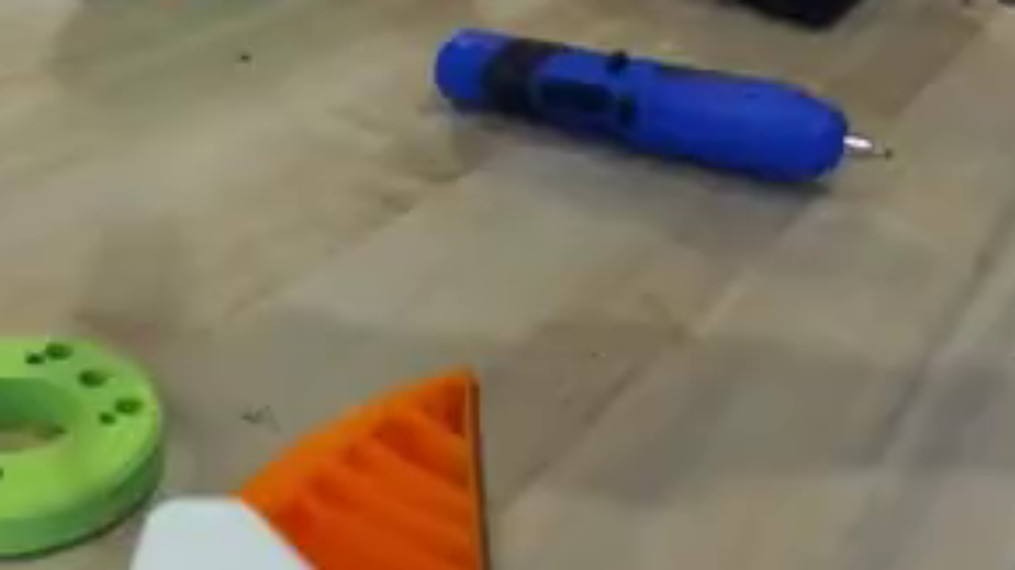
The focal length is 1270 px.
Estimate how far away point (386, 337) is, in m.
0.481
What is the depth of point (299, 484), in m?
0.136
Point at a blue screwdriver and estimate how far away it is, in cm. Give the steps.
Position in the image: (642, 103)
Edge pixels: (440, 57), (849, 150)
Size in pixels = √((849 − 440)² + (150 − 57)²) = 419 px
True size ≈ 20.7 cm
Distance from the camera = focal length × true size ÷ size in pixels = 1270 × 20.7 ÷ 419 = 62.7 cm
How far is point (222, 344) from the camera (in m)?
0.467
